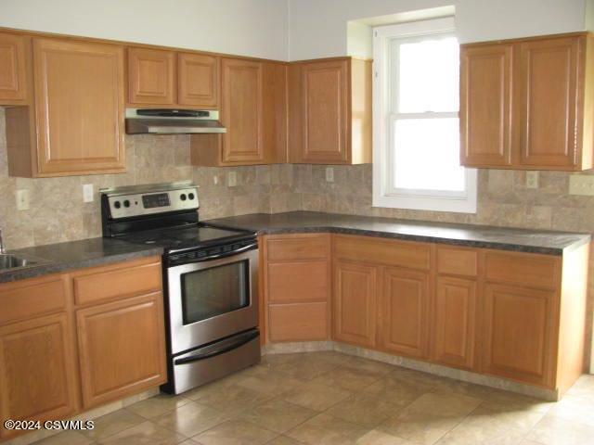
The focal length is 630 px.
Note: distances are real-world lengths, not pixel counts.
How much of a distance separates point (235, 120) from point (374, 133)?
3.52 feet

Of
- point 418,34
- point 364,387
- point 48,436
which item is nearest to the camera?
point 48,436

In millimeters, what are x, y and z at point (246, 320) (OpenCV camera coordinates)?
(-333, 645, 4125)

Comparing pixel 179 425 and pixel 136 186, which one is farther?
pixel 136 186

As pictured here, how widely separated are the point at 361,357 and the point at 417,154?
1.53 meters

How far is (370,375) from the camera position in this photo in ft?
13.1

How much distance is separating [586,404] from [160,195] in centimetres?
291

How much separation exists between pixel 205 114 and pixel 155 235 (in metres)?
0.87

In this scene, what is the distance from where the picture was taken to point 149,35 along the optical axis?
3.84m

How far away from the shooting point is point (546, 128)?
3633 mm

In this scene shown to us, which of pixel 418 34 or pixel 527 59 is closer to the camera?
pixel 527 59

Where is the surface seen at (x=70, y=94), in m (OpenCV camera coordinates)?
(-1.24, -0.70, 3.43)

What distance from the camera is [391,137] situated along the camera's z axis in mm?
4730

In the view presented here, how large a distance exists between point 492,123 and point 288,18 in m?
1.88

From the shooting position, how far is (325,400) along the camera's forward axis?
11.9 ft

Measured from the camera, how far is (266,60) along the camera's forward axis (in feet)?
15.2

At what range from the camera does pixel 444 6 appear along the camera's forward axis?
4098 mm

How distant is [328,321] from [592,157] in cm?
200

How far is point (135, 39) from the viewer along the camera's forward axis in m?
3.76

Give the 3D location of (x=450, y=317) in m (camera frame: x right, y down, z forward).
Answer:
(0.94, 0.58, 3.84)

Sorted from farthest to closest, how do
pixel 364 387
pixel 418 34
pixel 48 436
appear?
1. pixel 418 34
2. pixel 364 387
3. pixel 48 436

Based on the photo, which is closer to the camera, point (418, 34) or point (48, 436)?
point (48, 436)

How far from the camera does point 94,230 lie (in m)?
3.93
